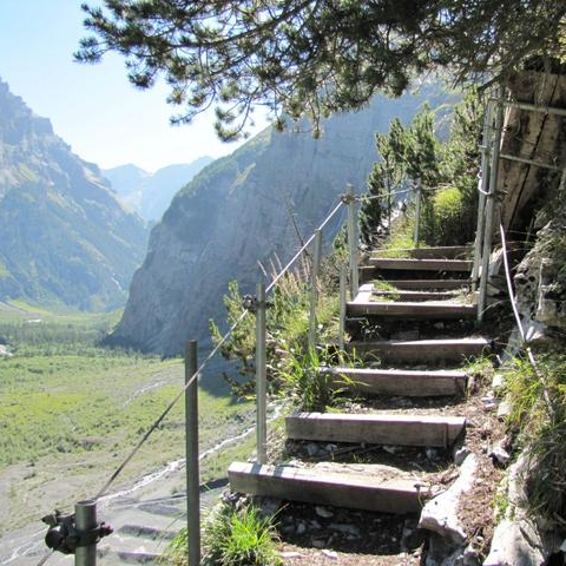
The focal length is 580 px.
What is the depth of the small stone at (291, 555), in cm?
318.8
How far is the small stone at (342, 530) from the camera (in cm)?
341.4
